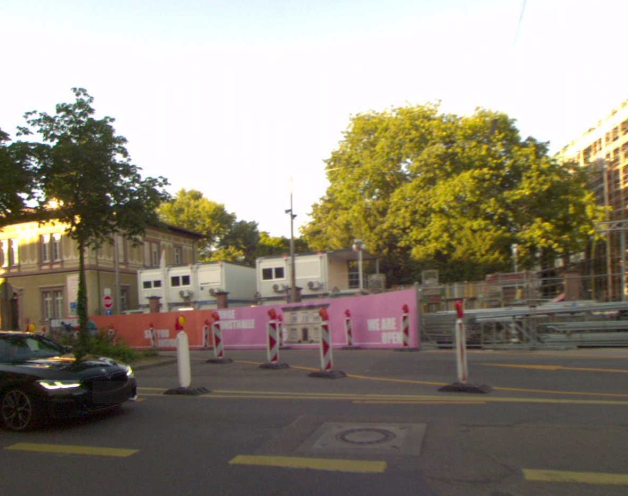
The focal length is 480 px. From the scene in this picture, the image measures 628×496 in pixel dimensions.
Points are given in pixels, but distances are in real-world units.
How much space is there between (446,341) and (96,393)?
1163 centimetres

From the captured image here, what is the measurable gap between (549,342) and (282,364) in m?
7.81

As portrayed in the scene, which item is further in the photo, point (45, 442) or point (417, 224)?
point (417, 224)

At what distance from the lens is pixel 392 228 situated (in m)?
41.7

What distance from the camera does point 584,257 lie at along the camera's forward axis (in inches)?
2111

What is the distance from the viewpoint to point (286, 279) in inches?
1298

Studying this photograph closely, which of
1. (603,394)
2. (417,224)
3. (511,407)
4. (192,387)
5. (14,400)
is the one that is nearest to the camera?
(14,400)

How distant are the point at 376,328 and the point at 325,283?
1473 cm

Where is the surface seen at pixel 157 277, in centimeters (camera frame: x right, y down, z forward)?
(-1170, 227, 3626)

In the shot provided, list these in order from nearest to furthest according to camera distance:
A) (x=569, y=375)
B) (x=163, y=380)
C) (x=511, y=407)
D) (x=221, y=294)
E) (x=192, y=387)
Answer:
(x=511, y=407)
(x=569, y=375)
(x=192, y=387)
(x=163, y=380)
(x=221, y=294)

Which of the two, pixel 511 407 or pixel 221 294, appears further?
pixel 221 294

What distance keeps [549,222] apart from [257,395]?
44.6m

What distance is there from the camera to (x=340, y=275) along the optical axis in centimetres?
3192

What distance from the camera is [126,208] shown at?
14431mm

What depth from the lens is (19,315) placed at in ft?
129

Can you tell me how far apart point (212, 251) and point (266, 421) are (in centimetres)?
6247

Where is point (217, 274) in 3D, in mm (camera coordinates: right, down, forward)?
(-6929, 2008, 34696)

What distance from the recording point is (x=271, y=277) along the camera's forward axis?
35817 millimetres

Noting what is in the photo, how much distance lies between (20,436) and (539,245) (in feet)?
137

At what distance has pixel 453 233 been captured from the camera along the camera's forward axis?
40.6 meters

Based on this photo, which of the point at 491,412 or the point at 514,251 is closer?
the point at 491,412

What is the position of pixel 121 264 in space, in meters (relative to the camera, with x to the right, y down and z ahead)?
(-15.57, 1.47, 39.52)

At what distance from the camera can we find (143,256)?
138ft
